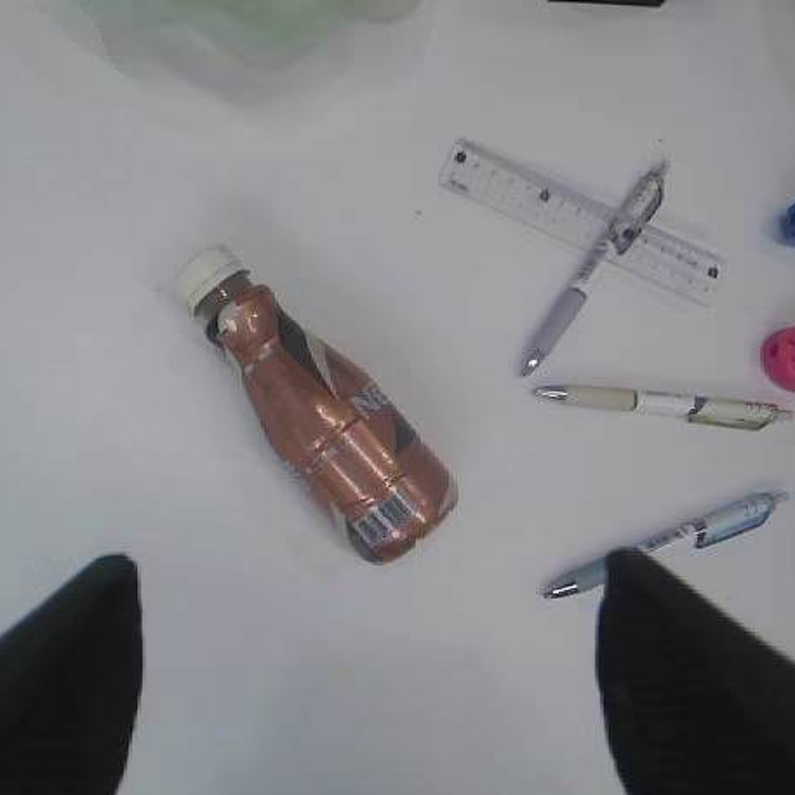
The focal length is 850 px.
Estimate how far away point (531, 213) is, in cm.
46.4
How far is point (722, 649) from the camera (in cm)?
9.1
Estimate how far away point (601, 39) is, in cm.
48.5
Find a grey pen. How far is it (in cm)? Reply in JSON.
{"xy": [630, 218], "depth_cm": 46.8}
